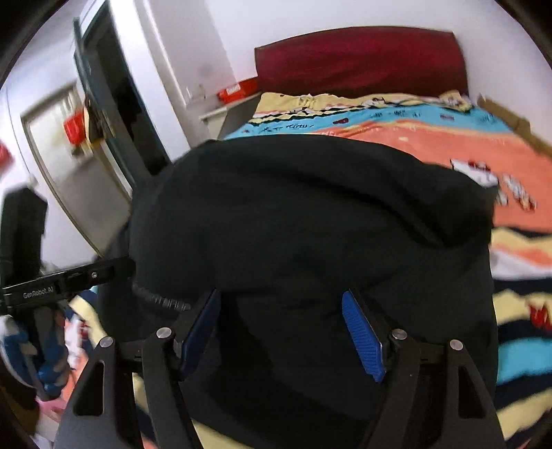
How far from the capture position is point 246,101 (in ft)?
4.121

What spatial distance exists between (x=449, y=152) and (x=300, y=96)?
1.094 m

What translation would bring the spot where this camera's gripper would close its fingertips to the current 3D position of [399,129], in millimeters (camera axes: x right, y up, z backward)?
(422, 413, -473)

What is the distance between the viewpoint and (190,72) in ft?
3.350

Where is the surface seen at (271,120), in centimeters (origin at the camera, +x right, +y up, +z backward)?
(-4.9, 64.8, -108.5)

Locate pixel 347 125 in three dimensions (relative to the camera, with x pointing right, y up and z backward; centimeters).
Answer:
(26.8, 43.9, -74.4)

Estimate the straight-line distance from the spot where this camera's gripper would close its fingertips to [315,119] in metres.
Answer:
0.995

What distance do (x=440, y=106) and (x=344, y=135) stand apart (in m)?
0.657

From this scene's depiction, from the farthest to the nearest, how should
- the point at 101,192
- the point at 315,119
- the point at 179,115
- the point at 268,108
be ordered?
the point at 101,192 > the point at 268,108 > the point at 179,115 > the point at 315,119

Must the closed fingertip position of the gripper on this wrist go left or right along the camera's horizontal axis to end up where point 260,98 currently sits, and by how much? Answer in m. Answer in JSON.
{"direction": "left", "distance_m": 0.140}

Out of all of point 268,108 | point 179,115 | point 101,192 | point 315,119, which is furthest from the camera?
point 101,192

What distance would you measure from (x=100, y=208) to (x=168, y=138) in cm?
130.8

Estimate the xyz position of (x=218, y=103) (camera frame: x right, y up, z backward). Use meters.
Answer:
(-0.454, 0.974, -1.314)

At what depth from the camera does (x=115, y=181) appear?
5.774ft

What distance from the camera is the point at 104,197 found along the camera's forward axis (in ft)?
5.494

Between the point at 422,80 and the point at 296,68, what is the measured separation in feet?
2.724

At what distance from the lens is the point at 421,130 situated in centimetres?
56.9

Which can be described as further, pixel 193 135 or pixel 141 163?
pixel 141 163

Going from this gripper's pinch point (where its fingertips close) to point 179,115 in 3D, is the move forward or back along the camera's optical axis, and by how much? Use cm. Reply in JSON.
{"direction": "forward", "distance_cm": 93.8}

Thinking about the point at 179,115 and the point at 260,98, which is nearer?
the point at 179,115

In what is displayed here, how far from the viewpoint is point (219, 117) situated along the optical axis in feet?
3.946

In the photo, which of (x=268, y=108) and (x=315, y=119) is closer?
(x=315, y=119)

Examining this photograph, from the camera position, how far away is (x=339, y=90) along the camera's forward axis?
109.9 cm

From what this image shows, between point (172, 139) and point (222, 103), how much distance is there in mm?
462

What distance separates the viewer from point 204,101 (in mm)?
1196

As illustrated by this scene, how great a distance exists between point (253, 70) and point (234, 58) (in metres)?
0.219

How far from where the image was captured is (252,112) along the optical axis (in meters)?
1.337
